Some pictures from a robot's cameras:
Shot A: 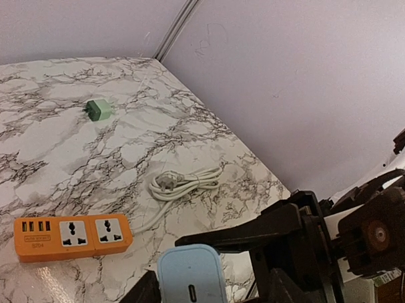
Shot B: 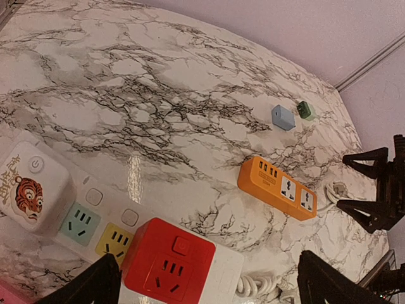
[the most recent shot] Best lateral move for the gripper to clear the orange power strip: left.
